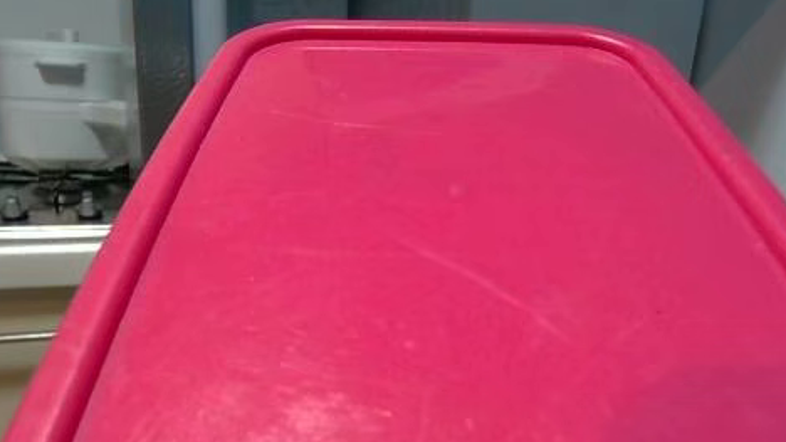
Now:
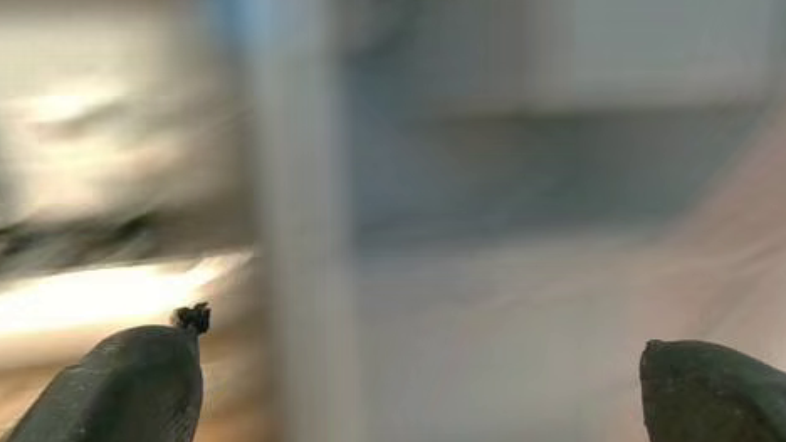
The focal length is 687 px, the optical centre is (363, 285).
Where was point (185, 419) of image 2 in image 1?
on the gripper
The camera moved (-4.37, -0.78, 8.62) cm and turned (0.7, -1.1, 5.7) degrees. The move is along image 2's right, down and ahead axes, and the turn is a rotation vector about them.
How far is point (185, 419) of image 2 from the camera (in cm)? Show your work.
Same point in image 1: it moves with the camera, so can't triangulate
Depth by eye ≈ 9.3 cm
